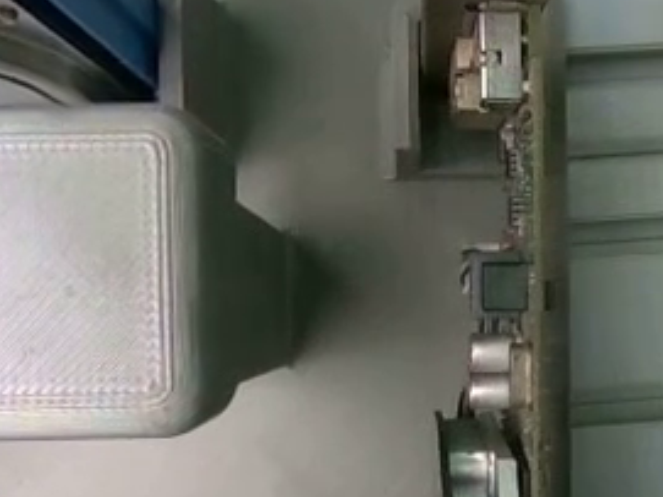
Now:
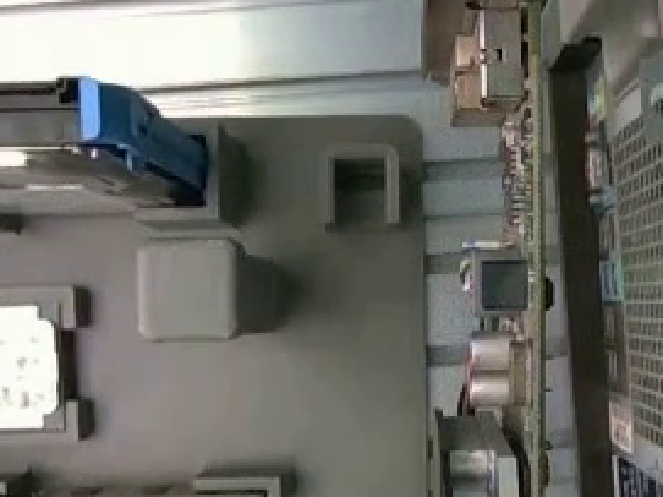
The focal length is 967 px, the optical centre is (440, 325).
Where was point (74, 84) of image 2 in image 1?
out of view
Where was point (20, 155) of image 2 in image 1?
out of view
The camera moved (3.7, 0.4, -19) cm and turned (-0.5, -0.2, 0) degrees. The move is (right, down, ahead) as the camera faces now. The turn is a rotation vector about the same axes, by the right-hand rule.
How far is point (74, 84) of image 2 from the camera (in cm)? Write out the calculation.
In image 1: out of view, so can't triangulate
Depth by eye ≈ 26.1 cm
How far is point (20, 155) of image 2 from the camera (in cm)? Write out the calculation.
In image 1: out of view, so can't triangulate
Depth by eye ≈ 26.4 cm
